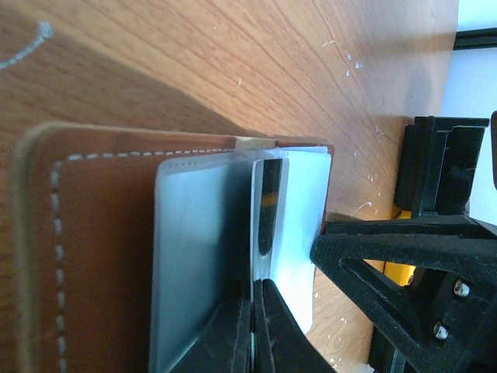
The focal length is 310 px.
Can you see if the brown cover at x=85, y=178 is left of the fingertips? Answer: yes
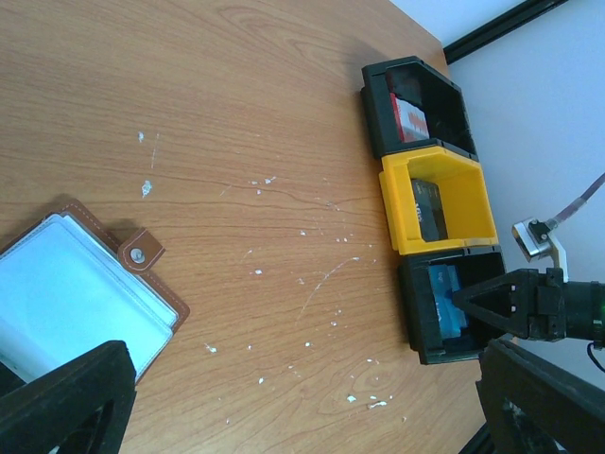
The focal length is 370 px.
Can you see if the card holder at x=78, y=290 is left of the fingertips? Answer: yes
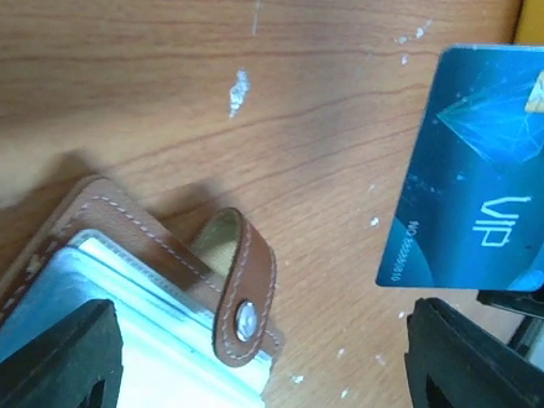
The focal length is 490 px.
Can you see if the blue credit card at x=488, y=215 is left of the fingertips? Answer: no
